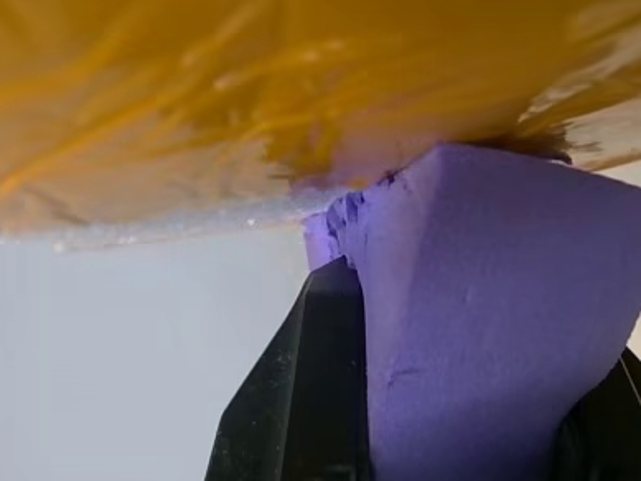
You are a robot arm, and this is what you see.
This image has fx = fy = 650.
What distance separates the spot at (333, 210) from the camera, in metres? No need to be exact. Reply in plain English.
The camera's distance to the spot at (333, 210) comes out to 0.09 metres.
Checking: how far is the spot at (496, 434) from my camera right now, in metres? No need to be exact. Reply in plain English.
As far as I can tell, the spot at (496, 434) is 0.06 metres from the camera.
How much distance separates the camera from the spot at (351, 318), in metres? No need to be exact. Reply in plain English.
Measured from the camera, the spot at (351, 318) is 0.07 metres away.
Distance of the spot at (509, 345) relative to the spot at (285, 173), in metres? No need to be exact. Reply in plain English.
The estimated distance from the spot at (509, 345) to the spot at (285, 173) is 0.03 metres.
How far is the spot at (509, 345) from me, looking through this camera, in metres? No need to be exact. Reply in plain English.
Seen from the camera, the spot at (509, 345) lies at a depth of 0.06 metres.
